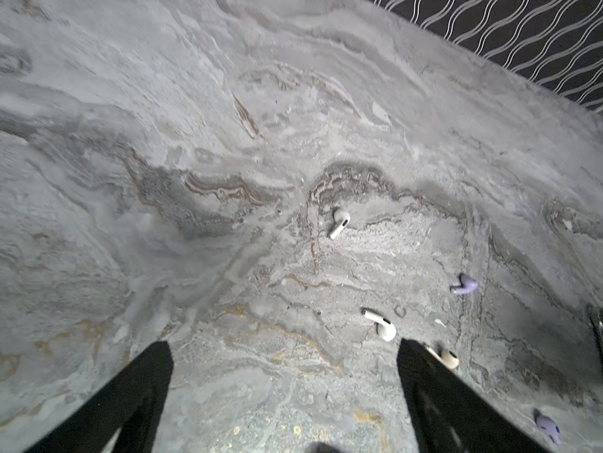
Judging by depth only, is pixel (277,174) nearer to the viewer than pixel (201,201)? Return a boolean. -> false
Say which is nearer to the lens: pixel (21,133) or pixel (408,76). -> Depth-wise, of pixel (21,133) and pixel (408,76), the nearer is pixel (21,133).
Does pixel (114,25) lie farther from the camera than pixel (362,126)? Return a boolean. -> false
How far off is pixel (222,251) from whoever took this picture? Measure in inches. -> Pixel (222,251) sits 8.4 inches from the camera.
